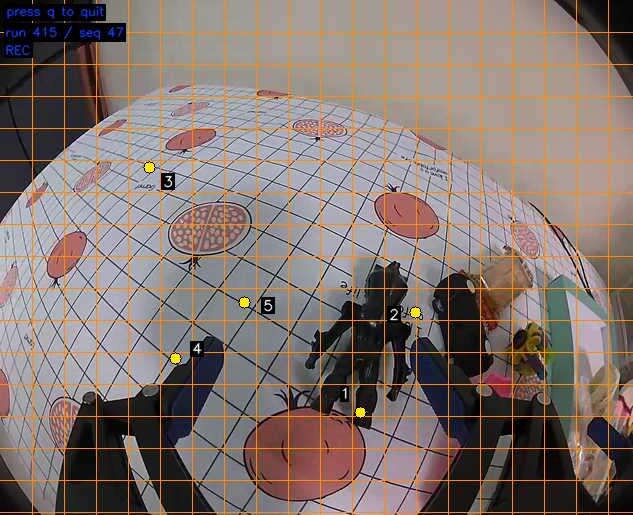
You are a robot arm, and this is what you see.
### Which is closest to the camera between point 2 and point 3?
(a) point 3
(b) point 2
(b)

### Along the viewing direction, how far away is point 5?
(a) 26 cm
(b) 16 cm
(b)

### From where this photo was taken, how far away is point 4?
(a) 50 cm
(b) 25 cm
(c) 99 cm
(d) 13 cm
(d)

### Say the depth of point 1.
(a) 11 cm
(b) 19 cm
(a)

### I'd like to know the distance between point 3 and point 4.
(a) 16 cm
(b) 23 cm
(b)

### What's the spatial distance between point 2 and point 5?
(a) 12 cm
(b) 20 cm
(a)

